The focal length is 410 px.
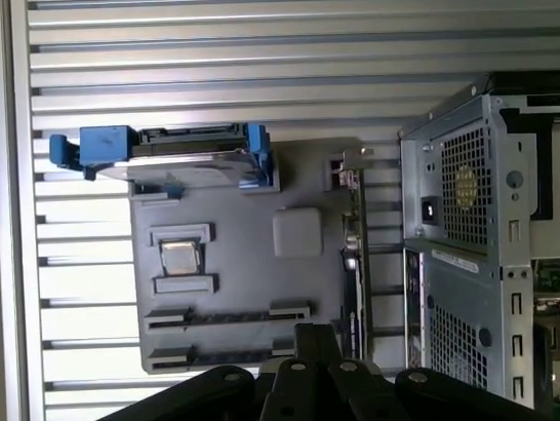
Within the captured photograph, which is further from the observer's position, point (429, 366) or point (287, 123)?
point (287, 123)

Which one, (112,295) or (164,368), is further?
(112,295)

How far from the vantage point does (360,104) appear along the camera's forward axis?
37.7 centimetres

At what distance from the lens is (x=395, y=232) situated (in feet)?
1.243

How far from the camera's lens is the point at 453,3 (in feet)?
1.227

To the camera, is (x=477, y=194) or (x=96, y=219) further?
(x=96, y=219)

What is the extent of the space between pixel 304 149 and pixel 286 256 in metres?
0.158

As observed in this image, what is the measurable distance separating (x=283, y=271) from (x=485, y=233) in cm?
17.9

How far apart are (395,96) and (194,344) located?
296mm

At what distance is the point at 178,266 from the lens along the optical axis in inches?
14.44

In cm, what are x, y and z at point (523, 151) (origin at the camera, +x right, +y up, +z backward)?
(12.7, 3.1, -20.8)

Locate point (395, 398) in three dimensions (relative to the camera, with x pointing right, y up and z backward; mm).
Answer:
(26, -43, -91)

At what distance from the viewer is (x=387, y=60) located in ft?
1.235

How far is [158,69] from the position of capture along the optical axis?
37.9cm

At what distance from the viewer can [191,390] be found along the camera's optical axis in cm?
9.8

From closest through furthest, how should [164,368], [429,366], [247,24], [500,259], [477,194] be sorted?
[500,259] → [477,194] → [429,366] → [164,368] → [247,24]

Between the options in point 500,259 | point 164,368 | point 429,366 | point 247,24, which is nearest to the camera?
point 500,259

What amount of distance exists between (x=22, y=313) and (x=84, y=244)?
0.091m

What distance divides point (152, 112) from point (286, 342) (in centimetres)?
24.6

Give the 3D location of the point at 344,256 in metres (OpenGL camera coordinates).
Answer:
(0.049, -0.035, -0.306)

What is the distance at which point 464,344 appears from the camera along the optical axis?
0.254m

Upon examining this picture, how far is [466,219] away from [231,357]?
235mm

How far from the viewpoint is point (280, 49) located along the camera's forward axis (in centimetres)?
37.8
